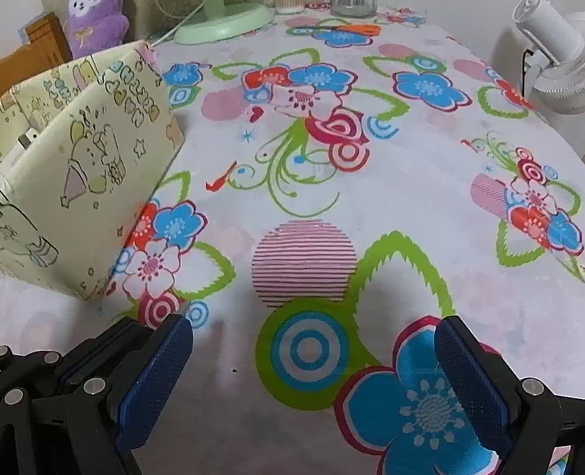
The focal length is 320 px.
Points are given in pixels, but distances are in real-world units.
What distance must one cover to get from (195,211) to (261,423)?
0.446 feet

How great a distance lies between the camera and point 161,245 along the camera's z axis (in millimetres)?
191

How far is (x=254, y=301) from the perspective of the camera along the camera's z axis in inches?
6.45

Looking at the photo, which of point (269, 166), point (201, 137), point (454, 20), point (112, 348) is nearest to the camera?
point (112, 348)

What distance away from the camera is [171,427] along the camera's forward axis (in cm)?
12.7

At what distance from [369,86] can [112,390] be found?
0.306 meters

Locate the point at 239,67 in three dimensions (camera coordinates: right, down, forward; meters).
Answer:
(-0.064, -0.198, 0.334)

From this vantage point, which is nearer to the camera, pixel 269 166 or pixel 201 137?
pixel 269 166

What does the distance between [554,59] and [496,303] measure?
26.32 inches

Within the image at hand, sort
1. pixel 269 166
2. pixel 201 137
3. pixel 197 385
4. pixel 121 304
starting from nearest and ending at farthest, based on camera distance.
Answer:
pixel 197 385 < pixel 121 304 < pixel 269 166 < pixel 201 137

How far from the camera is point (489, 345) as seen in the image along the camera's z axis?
133 millimetres

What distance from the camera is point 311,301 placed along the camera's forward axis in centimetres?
16.1

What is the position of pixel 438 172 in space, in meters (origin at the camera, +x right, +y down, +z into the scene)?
(0.101, -0.045, 0.204)

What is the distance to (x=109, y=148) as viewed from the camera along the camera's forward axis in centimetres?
16.3

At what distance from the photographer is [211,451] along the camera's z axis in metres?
0.120

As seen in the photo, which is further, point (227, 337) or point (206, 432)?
point (227, 337)

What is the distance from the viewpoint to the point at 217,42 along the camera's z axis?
405 millimetres

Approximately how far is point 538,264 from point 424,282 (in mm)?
79

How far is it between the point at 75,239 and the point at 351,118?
21.9 centimetres

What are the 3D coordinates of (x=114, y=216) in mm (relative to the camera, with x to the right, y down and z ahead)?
(-110, -12, 176)

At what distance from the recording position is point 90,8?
1.221 ft

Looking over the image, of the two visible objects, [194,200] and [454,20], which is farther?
[454,20]

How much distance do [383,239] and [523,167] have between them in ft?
0.470
